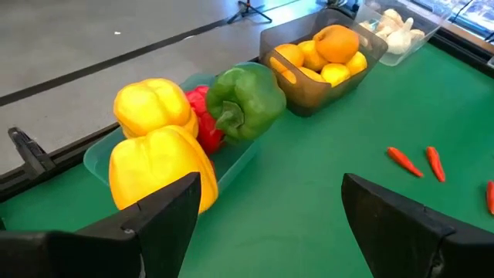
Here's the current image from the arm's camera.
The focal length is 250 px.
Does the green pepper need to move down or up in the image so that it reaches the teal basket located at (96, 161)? down
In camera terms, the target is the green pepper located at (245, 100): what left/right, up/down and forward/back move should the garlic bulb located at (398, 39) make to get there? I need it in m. left by 0.304, down by 0.167, back by 0.265
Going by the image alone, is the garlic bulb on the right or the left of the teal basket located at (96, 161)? right
